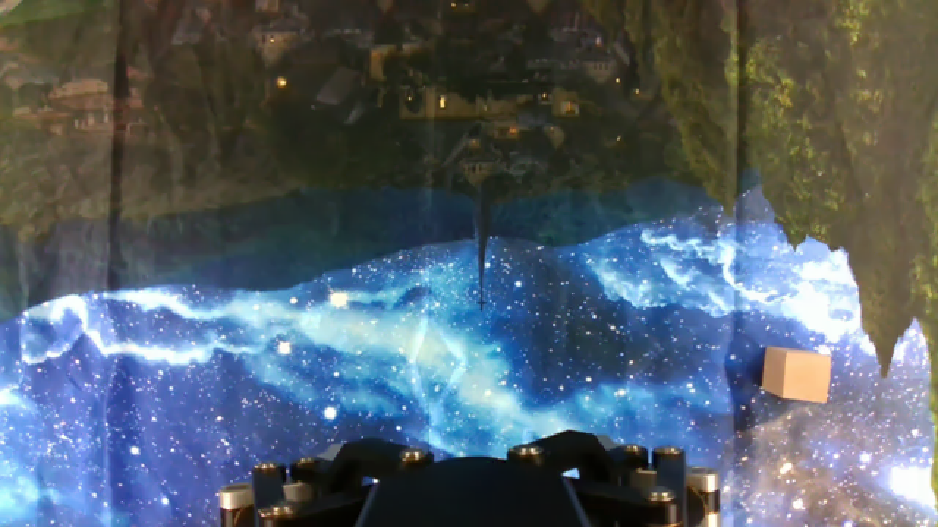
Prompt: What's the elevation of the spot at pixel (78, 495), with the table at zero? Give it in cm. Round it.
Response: ~0 cm.

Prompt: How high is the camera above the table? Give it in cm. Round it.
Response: ~45 cm.

